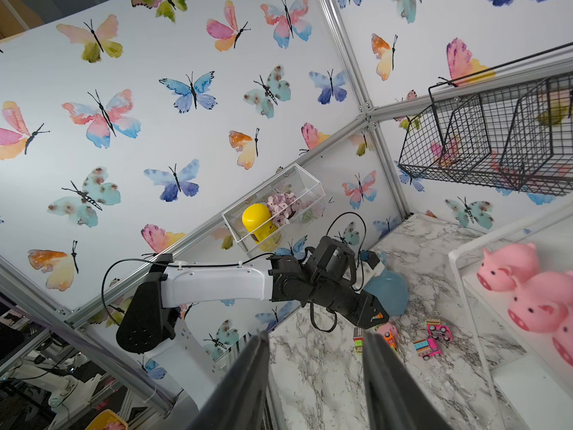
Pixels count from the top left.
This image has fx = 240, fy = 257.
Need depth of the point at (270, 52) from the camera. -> About 71.3 centimetres from the camera.
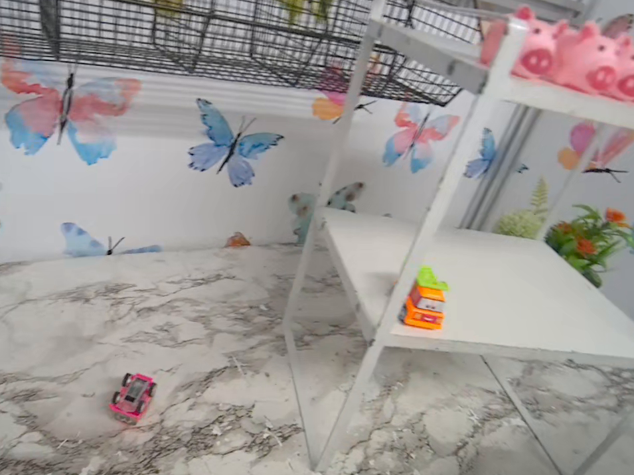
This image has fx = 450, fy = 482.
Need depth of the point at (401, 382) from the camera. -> About 54.9 centimetres from the camera.
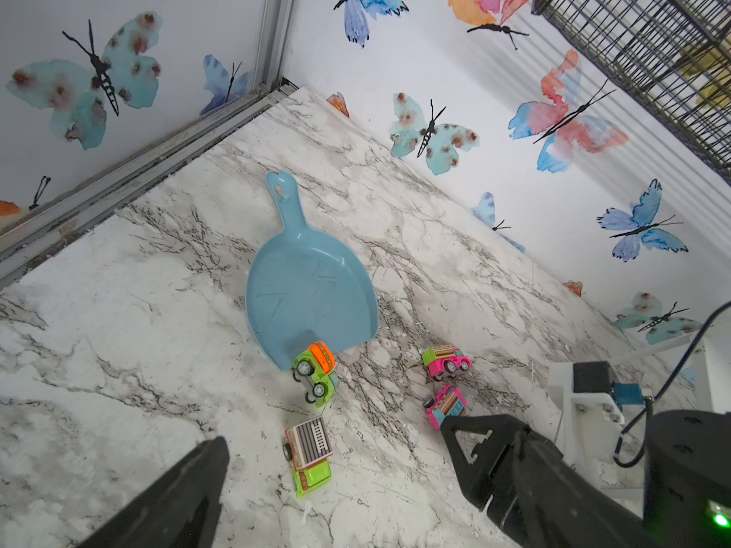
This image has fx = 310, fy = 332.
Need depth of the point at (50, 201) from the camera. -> About 32.5 centimetres from the camera.
